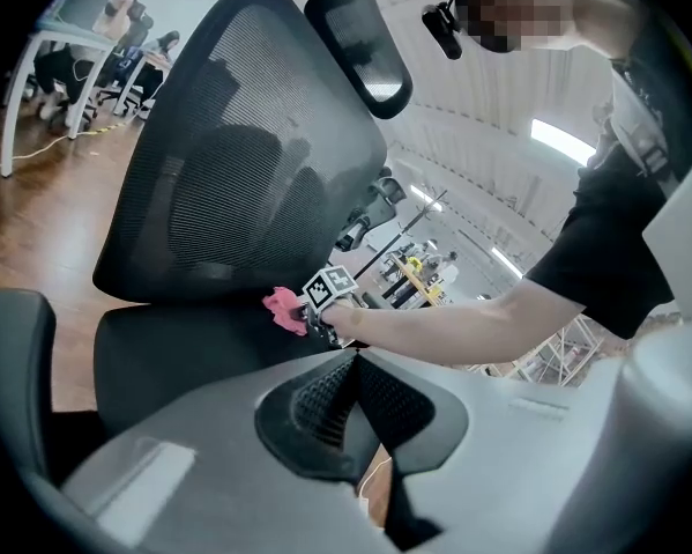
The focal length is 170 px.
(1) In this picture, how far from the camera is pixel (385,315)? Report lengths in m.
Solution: The distance between the camera and pixel (385,315) comes out to 0.30 metres.
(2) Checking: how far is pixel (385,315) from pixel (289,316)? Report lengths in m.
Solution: The actual distance between pixel (385,315) and pixel (289,316) is close to 0.24 metres.
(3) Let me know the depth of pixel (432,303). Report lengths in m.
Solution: Looking through the camera, pixel (432,303) is about 1.26 metres away.
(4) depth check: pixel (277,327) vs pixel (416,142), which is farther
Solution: As for pixel (277,327) and pixel (416,142), the farther away is pixel (416,142).
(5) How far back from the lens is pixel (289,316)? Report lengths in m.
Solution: The depth of pixel (289,316) is 0.42 metres.
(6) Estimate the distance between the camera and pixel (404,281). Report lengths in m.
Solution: The estimated depth of pixel (404,281) from the camera is 1.85 metres.
